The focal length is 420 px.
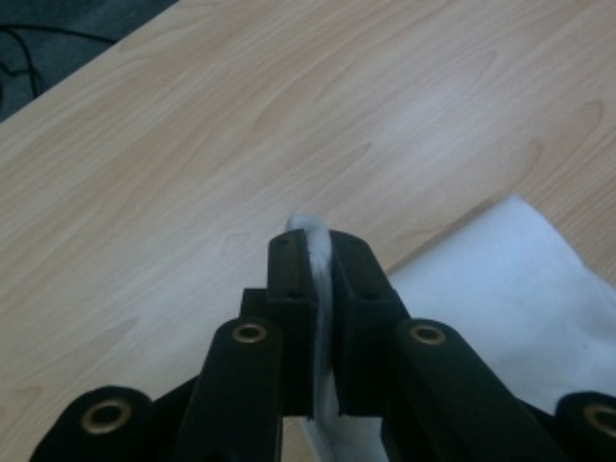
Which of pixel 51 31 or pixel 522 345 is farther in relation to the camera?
pixel 51 31

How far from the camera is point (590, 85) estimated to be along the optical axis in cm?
25.7

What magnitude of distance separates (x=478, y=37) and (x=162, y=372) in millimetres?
284

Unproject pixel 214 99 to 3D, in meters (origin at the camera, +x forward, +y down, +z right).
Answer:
(0.285, -0.091, -0.065)

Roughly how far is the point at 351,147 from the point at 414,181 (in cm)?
4.4

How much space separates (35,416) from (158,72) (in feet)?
0.792

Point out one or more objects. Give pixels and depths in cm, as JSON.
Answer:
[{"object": "cloth", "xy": [528, 289], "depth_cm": 22.2}]

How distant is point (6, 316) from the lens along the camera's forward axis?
0.254 m

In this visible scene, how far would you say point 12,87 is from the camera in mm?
1237

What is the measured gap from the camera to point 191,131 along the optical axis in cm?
27.9

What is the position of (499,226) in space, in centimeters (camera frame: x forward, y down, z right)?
(23.0, -0.3, 10.1)

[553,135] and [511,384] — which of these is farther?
[553,135]

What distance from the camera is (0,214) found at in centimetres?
27.7

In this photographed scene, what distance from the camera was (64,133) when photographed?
292mm

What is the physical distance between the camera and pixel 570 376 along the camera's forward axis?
0.209m

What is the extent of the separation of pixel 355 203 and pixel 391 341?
0.601 feet

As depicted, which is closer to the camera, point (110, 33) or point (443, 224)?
point (443, 224)

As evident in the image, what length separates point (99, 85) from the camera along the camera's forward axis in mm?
301
